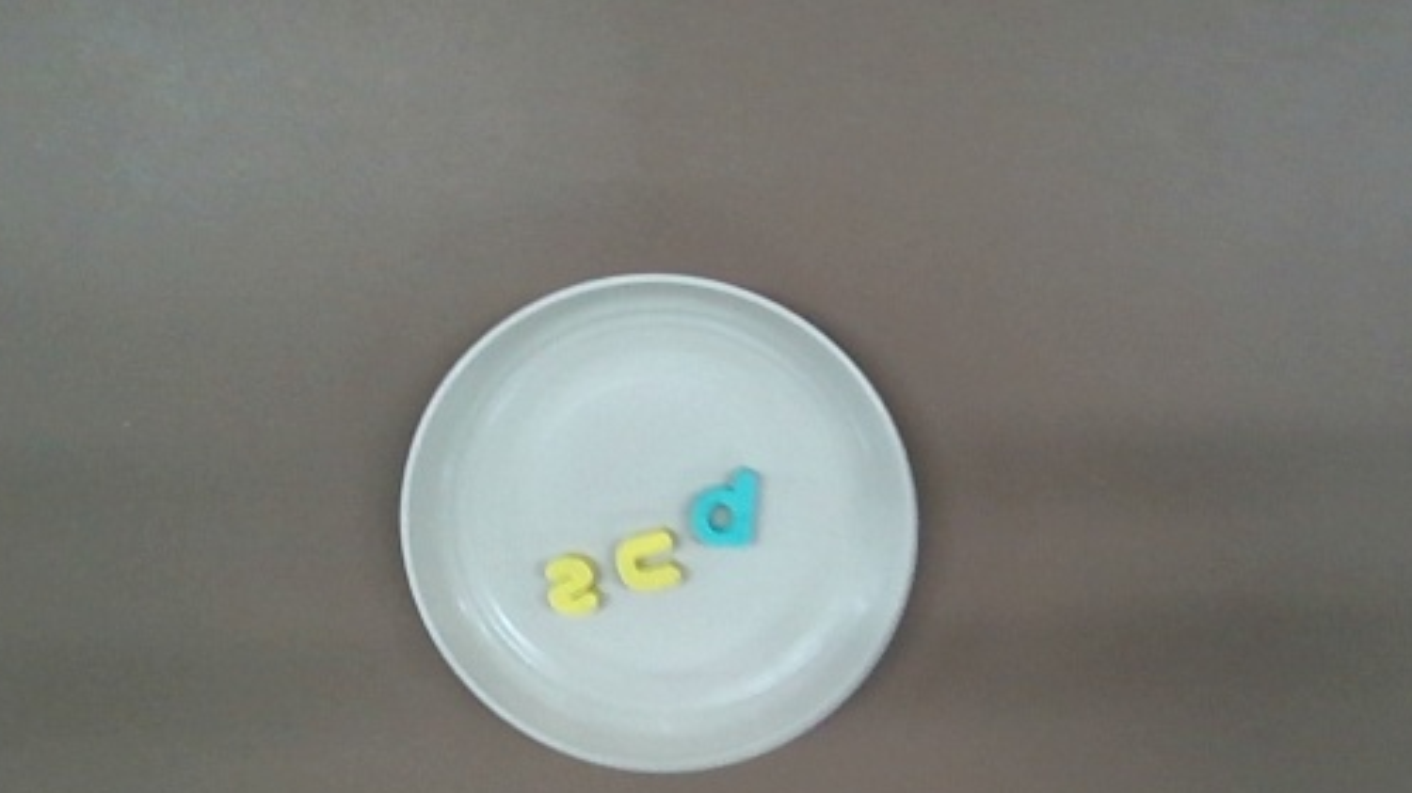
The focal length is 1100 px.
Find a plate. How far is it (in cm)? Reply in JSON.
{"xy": [662, 486], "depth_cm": 43.8}
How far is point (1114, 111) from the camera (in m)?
0.412
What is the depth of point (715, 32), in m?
0.404
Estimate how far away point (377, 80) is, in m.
0.407
